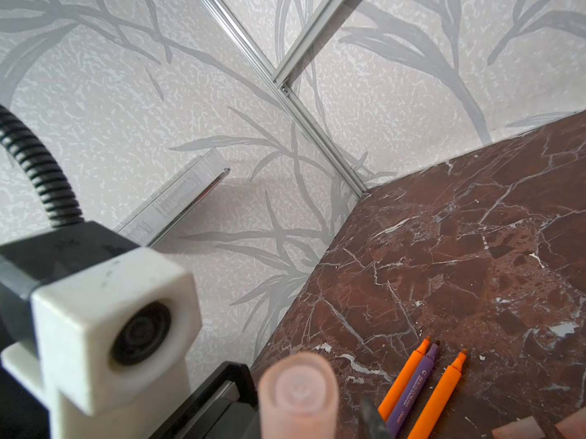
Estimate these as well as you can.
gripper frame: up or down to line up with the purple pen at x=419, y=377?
Down

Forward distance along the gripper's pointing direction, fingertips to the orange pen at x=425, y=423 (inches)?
Approximately 4.9 inches

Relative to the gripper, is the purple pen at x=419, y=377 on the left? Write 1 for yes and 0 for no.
0

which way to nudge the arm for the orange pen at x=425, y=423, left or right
Right

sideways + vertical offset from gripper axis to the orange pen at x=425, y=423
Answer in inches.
4.7 inches to the right / 7.7 inches down

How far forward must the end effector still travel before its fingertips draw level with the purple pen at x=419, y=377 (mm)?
Approximately 170 millimetres

